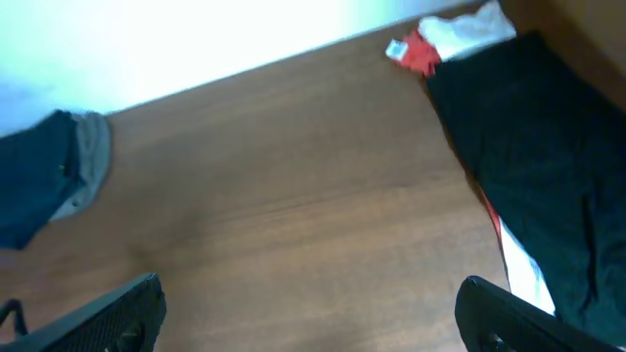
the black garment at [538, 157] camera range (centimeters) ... 52.0
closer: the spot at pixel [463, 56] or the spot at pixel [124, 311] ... spot at pixel [124, 311]
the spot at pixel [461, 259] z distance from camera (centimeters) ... 49.5
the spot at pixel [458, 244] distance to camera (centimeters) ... 50.5
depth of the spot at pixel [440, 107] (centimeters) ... 62.1
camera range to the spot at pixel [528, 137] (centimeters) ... 53.9
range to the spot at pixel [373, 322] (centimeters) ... 48.1
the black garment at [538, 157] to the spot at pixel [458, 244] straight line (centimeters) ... 19.9
